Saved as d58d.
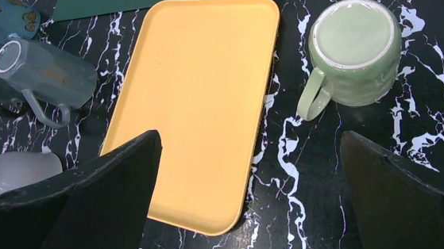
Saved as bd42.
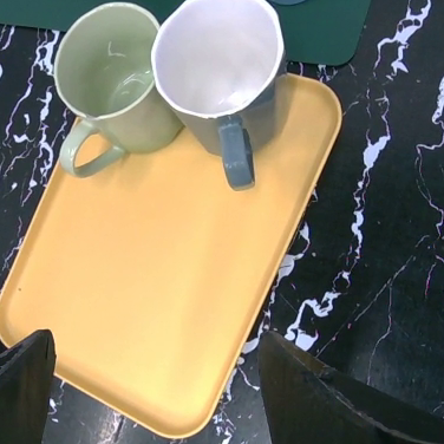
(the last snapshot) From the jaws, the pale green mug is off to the left as seen in the photo.
